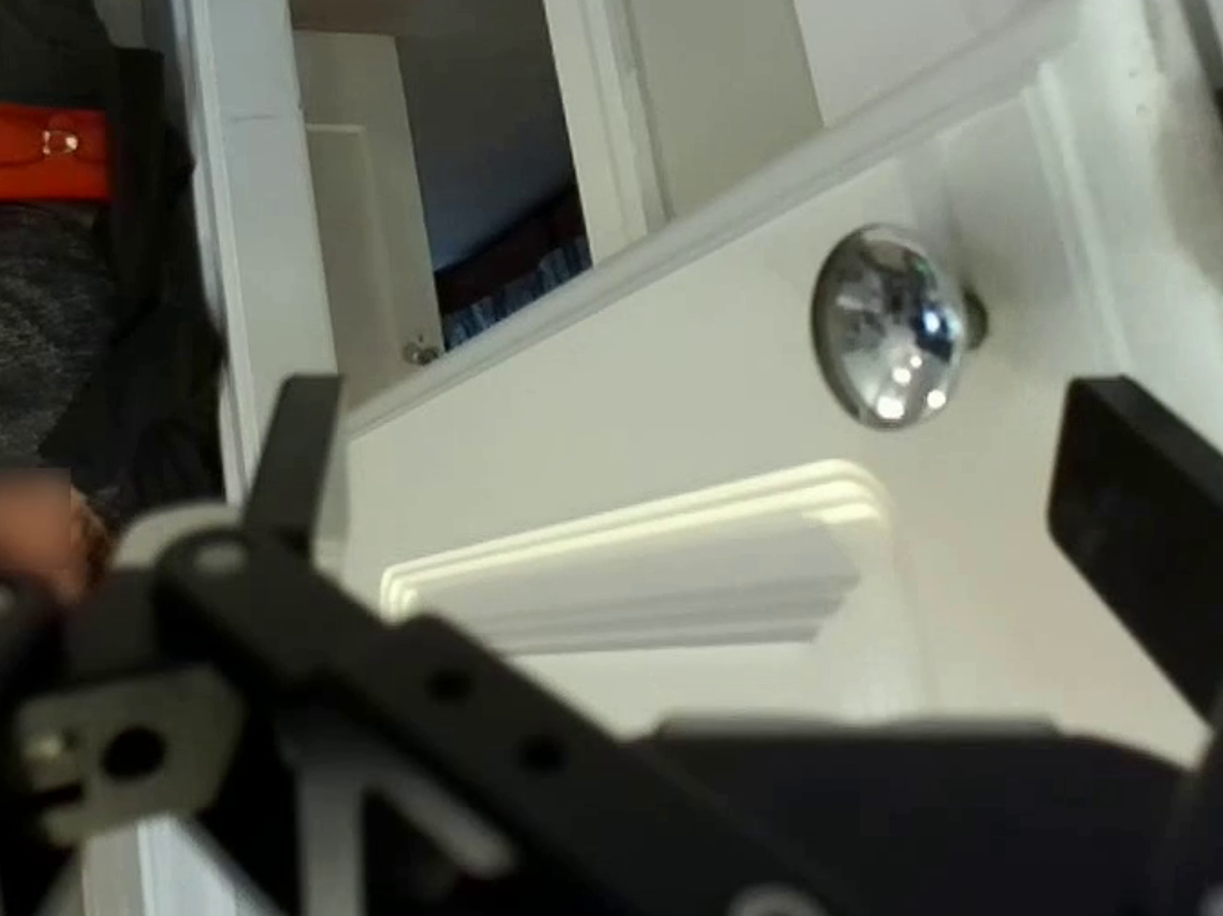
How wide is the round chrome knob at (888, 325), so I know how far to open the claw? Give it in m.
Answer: 0.029 m
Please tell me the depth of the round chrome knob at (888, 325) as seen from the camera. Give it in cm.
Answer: 20.5 cm
